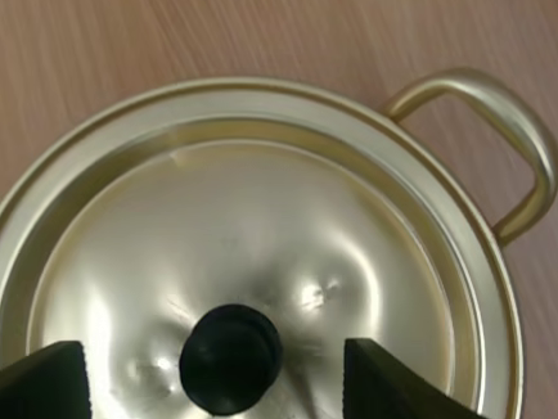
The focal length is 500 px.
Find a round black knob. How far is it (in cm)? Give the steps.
Location: (230, 359)
Opposite edges: (194, 404), (265, 315)
Size in the image = sqrt((265 - 194)^2 + (404 - 315)^2) = 114 px
Physical size: about 3.0 cm
Depth = focal length * physical size / size in the image = 500 * 3.0 / 114 = 13.2 cm
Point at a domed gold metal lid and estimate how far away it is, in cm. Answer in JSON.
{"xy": [233, 219], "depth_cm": 15.7}
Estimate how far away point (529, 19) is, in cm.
22.5
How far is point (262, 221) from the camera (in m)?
0.156
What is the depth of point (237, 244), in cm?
15.5
